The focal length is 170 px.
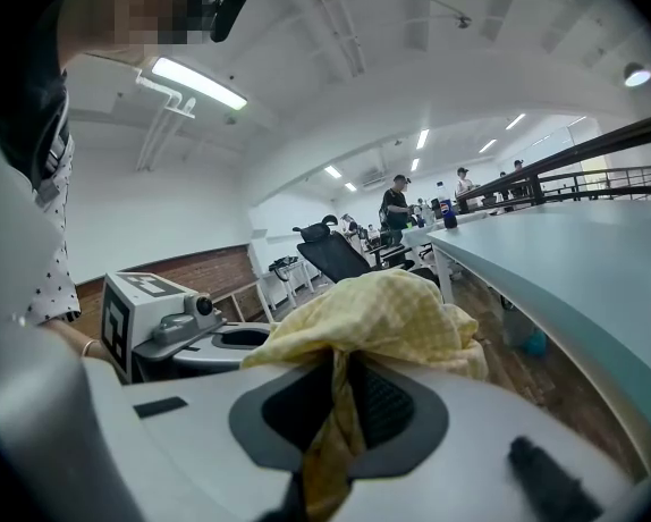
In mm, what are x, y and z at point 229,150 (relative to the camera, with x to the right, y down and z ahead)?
(-1831, -2068, 2719)

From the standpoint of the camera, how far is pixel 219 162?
2.81 meters

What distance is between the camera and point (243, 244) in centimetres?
307.9

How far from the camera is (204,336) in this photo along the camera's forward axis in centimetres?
12.4

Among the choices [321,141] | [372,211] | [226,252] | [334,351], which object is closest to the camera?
[334,351]

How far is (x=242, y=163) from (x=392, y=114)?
2916 mm

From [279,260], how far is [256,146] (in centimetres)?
225.8

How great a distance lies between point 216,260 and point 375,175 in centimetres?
483.2

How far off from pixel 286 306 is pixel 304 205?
3.26m

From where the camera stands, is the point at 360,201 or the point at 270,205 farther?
the point at 360,201

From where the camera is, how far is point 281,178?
9.310 feet

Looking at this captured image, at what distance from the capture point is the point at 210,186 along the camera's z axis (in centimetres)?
260.3

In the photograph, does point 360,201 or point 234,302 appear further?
point 360,201

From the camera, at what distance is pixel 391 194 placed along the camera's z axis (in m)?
2.32

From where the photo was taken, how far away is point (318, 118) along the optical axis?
2.36m

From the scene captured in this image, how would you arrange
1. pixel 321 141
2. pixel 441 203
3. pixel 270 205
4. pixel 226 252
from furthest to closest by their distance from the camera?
pixel 270 205
pixel 226 252
pixel 321 141
pixel 441 203

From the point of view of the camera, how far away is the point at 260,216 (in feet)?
11.51

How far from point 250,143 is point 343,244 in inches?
118.89

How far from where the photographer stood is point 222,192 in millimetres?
2825

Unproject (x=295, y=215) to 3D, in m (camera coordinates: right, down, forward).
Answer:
(-0.870, -1.317, 4.811)

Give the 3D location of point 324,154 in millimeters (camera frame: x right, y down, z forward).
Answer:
(-35, -1683, 2472)

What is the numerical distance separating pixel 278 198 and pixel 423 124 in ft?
11.70

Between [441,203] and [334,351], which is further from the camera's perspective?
[441,203]
